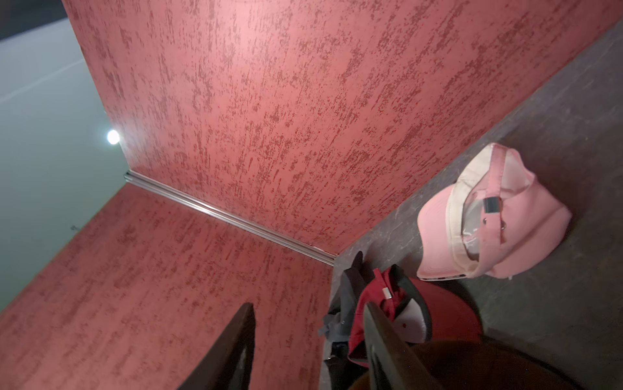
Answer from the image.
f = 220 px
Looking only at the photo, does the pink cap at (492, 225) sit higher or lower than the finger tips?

higher

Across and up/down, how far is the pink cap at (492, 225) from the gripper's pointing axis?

24.4 centimetres to the right, 8.1 centimetres down

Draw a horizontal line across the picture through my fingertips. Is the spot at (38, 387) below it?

yes

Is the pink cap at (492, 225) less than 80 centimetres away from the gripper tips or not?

yes

